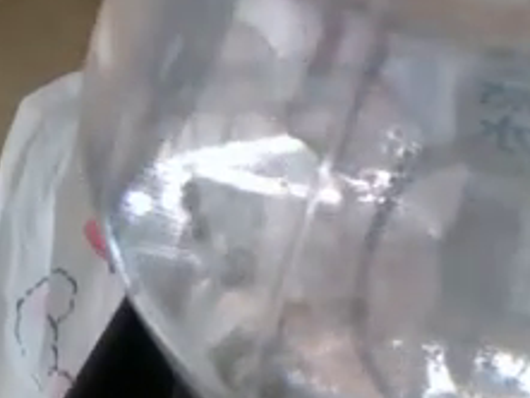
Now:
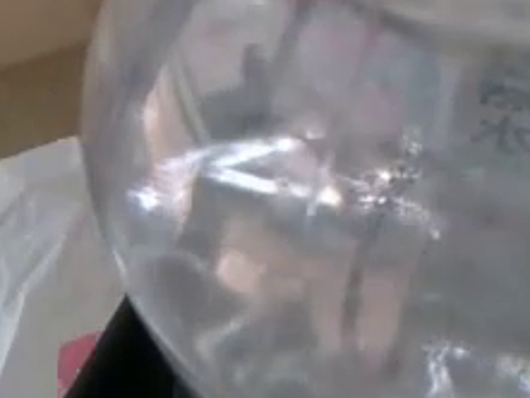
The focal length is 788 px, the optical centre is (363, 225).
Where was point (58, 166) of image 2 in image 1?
[66, 96]
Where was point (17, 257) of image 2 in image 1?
[54, 164]
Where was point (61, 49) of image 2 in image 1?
out of view
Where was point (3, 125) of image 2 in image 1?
out of view
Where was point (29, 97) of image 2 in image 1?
out of view
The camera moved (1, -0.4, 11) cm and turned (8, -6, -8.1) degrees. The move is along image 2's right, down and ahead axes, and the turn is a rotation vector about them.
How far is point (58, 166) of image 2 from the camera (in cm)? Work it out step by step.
Match in image 1: (66, 96)
Lens distortion: small
With the camera's turn undone = (66, 96) rotated by (-8, 6, 8.1) degrees = (173, 176)
Parallax in x = 173 - 58 = 115 px
Pixels from centre = 173 - 363 = -190 px
Depth = (focal length * move right - pixels from centre * move ahead) / parallax = (788 * 1 - (-190) * 11) / 115 = (788 - (-2090)) / 115 = 2878 / 115 = 25.0 cm
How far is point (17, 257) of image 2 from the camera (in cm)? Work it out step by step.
Match in image 1: (54, 164)
Lens distortion: small
With the camera's turn undone = (54, 164) rotated by (-8, 6, 8.1) degrees = (150, 239)
Parallax in x = 150 - 17 = 133 px
Pixels from centre = 150 - 363 = -213 px
Depth = (focal length * move right - pixels from centre * move ahead) / parallax = (788 * 1 - (-213) * 11) / 133 = (788 - (-2343)) / 133 = 3131 / 133 = 23.5 cm
